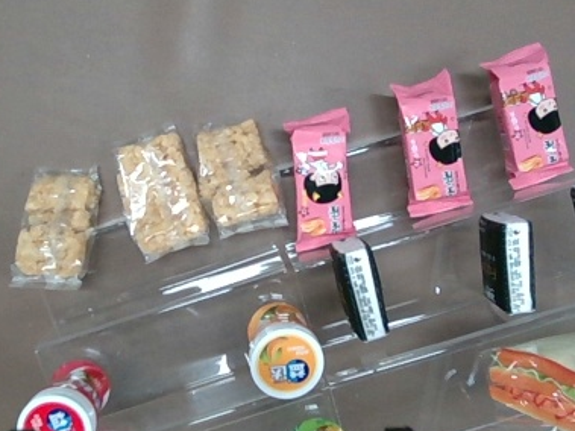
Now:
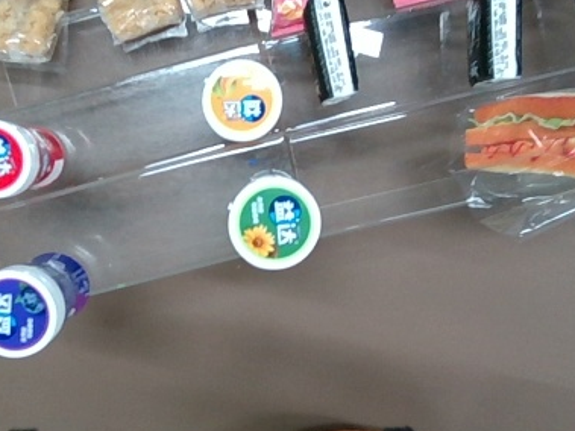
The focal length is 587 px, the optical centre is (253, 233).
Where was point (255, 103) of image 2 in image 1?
[299, 366]
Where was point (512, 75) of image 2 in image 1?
[527, 309]
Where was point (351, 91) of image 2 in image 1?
[382, 334]
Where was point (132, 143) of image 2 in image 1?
[163, 337]
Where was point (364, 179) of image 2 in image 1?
[384, 355]
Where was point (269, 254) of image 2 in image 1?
out of view
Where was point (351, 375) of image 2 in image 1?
out of view
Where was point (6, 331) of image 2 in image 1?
out of view
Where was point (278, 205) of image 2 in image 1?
out of view
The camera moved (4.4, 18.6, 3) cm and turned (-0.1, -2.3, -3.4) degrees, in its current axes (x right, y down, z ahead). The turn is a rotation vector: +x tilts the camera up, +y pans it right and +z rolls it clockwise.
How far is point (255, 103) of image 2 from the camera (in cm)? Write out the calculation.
Match in image 1: (299, 366)
Lens distortion: small
With the camera's turn undone = (299, 366) rotated by (0.1, 2.3, 3.4) degrees = (315, 369)
Parallax in y = 369 − 103 = 266 px
Pixels from centre = 369 − 233 = 136 px
Depth = (focal length × move down − pixels from centre × move ahead) ÷ parallax = (587 × 18.6 − 136 × 3) ÷ 266 = (10918.2 − 408) ÷ 266 = 10510.2 ÷ 266 = 39.5 cm
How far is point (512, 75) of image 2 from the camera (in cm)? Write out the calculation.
Match in image 1: (527, 309)
Lens distortion: small
With the camera's turn undone = (527, 309) rotated by (0.1, 2.3, 3.4) degrees = (551, 327)
Parallax in y = 327 − 75 = 252 px
Pixels from centre = 327 − 233 = 94 px
Depth = (focal length × move down − pixels from centre × move ahead) ÷ parallax = (587 × 18.6 − 94 × 3) ÷ 252 = (10918.2 − 282) ÷ 252 = 10636.2 ÷ 252 = 42.2 cm
